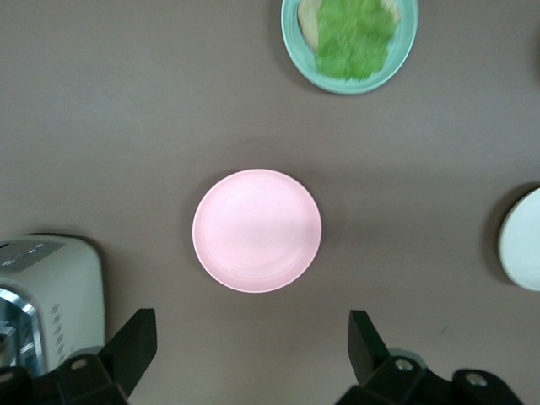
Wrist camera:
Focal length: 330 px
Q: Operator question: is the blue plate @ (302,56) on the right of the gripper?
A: Yes.
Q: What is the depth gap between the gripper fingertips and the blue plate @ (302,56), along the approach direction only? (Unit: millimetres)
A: Approx. 327 millimetres.
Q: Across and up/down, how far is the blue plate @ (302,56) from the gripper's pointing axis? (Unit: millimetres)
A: Right 53 millimetres, up 249 millimetres.
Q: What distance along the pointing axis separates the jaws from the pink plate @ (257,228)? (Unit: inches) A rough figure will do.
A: About 14 inches.
